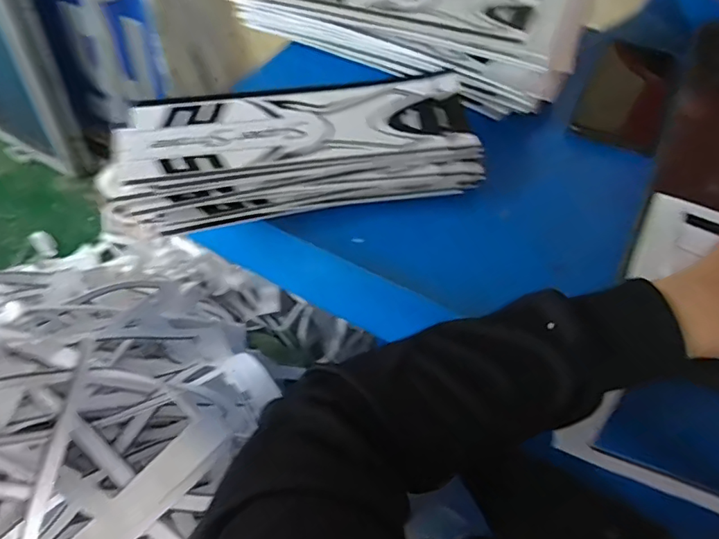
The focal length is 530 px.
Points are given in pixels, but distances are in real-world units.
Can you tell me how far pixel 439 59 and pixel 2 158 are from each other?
7.293 feet

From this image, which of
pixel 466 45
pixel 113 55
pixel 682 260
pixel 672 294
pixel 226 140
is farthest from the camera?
pixel 113 55

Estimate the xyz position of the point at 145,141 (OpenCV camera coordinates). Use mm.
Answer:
(-184, -110, 462)

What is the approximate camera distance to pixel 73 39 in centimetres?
176.1

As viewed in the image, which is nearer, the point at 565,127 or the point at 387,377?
the point at 387,377

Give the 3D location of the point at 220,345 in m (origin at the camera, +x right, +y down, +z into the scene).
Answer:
(-0.164, 0.090, 0.631)

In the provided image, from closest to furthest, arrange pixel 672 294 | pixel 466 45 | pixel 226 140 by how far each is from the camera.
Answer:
pixel 672 294, pixel 226 140, pixel 466 45

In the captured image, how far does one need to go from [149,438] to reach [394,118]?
15.39 inches

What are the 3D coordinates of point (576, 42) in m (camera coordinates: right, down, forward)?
(0.227, -0.237, 0.552)

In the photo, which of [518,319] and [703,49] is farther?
[703,49]

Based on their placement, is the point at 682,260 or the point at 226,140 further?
the point at 226,140

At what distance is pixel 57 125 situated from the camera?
1872 millimetres

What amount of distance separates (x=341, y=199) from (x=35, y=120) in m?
1.958

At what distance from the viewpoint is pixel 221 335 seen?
2.090ft

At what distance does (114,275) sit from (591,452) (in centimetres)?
77.5

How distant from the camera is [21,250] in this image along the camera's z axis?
177.7 cm

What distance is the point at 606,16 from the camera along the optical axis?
99.8cm

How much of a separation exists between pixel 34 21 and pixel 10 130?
0.605m

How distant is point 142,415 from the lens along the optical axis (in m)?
0.515

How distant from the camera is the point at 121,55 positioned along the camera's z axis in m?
1.695

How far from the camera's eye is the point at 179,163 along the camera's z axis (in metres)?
0.447

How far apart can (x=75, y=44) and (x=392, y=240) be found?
68.13 inches

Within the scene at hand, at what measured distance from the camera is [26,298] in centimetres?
66.0
